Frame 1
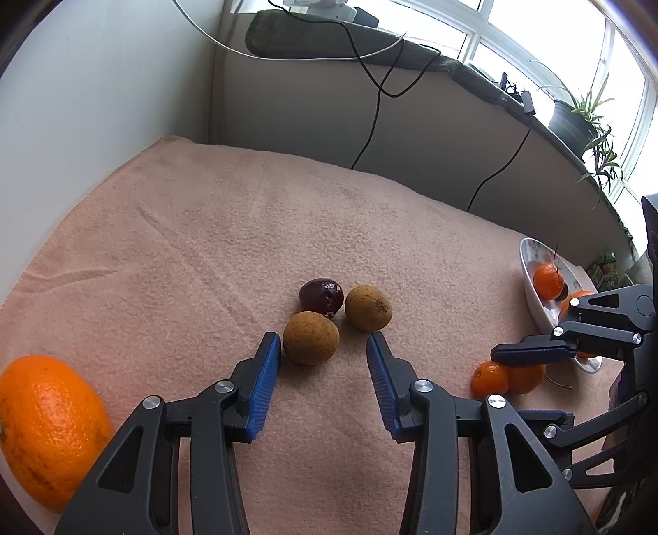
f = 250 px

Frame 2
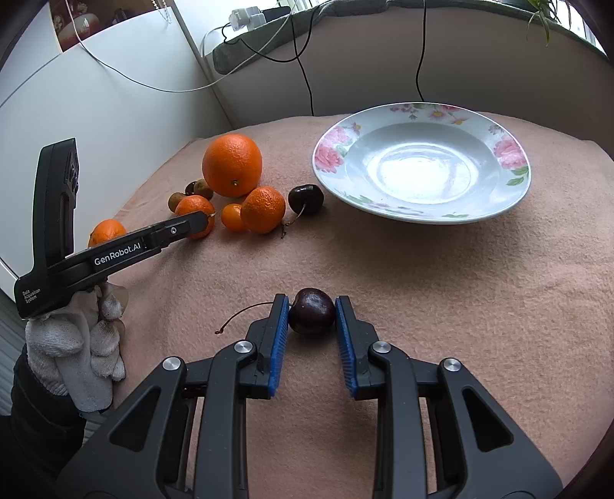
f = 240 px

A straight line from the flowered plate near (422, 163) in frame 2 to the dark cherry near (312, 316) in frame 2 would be 16.0 cm long.
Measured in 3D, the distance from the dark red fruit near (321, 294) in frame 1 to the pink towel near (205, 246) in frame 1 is 8.4 cm.
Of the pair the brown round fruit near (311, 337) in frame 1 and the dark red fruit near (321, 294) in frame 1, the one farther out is the dark red fruit.
